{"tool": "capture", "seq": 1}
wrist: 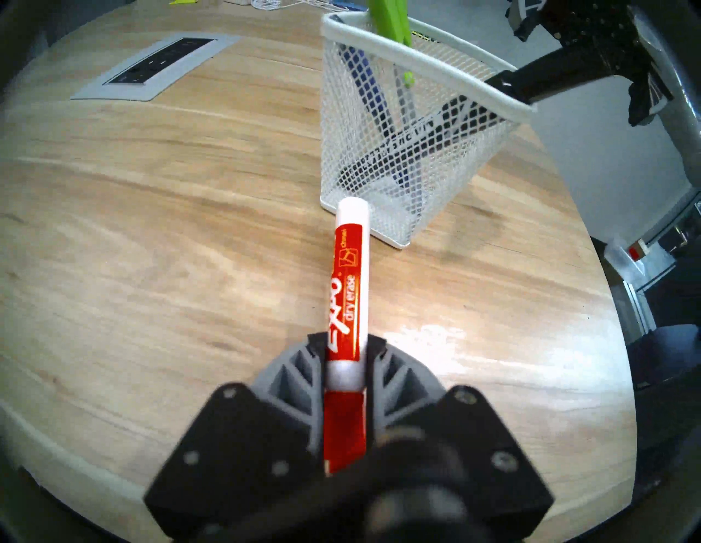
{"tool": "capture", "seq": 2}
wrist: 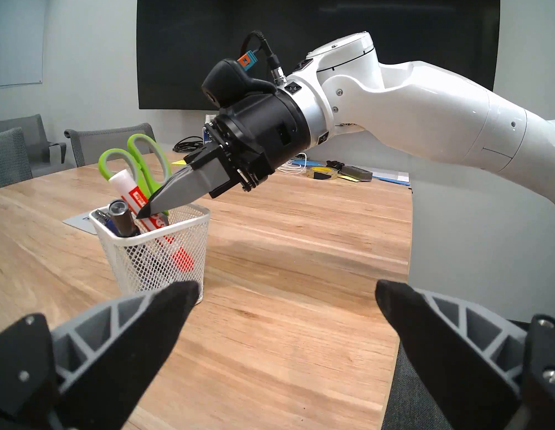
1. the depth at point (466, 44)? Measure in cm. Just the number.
76.5
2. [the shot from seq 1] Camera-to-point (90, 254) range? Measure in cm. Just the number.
12.7
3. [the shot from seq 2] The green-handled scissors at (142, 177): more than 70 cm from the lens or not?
No
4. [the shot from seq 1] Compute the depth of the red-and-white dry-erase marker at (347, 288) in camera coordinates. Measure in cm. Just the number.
11.7
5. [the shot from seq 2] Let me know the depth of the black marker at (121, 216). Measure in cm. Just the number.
19.1
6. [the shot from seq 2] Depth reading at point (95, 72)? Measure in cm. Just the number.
162.6
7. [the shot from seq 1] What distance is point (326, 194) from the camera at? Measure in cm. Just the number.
17.7
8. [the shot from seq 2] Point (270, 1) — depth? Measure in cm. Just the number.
99.2
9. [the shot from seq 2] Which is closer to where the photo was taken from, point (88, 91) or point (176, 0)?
point (176, 0)
